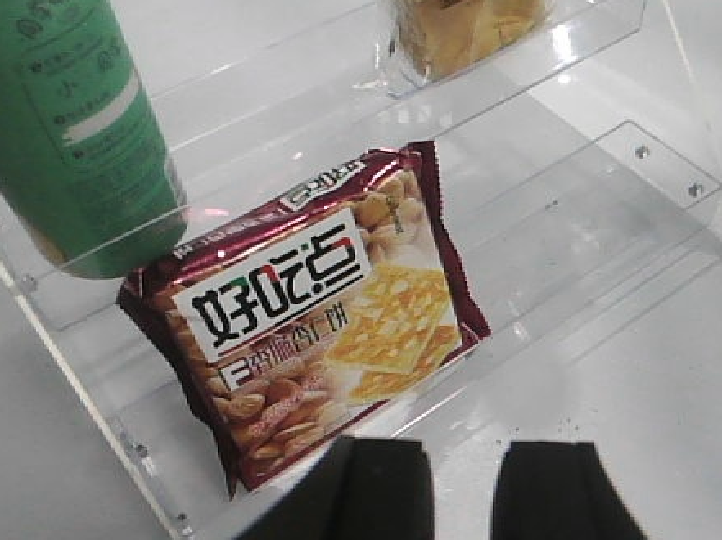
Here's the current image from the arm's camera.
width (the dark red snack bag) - 5.2 inches
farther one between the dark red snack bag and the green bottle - the dark red snack bag
